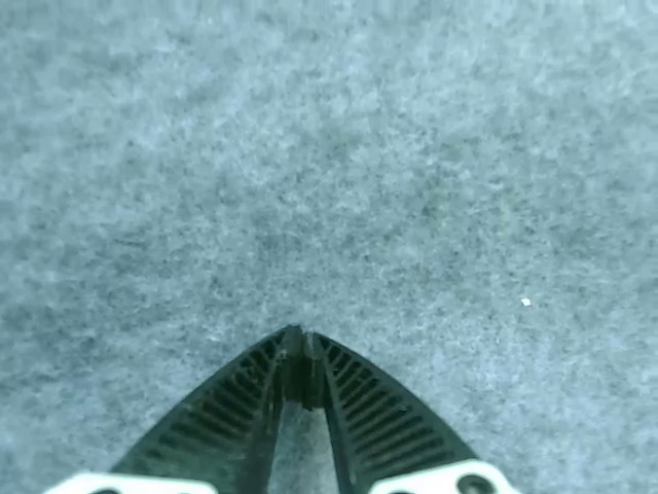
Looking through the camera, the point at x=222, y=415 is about 0.095 m away.
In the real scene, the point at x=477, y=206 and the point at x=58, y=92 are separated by 0.117 m, point to point.
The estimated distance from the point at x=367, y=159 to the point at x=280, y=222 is 0.031 m.
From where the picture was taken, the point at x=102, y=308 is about 0.128 m away.
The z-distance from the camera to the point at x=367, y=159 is 0.133 m.
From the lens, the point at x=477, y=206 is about 0.135 m away.
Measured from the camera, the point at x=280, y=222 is 0.132 m away.
